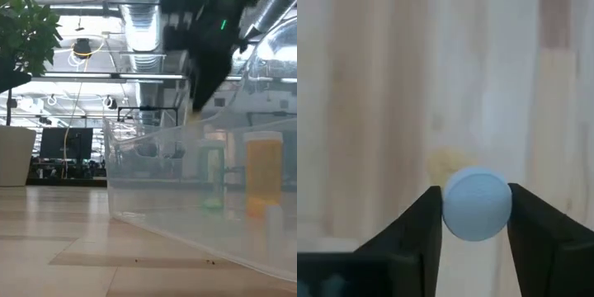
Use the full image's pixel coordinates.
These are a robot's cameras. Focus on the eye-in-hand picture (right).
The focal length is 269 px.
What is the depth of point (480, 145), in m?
0.232
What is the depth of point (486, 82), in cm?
22.7
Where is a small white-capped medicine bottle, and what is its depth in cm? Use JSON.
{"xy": [477, 203], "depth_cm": 9.2}
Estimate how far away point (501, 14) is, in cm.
22.2
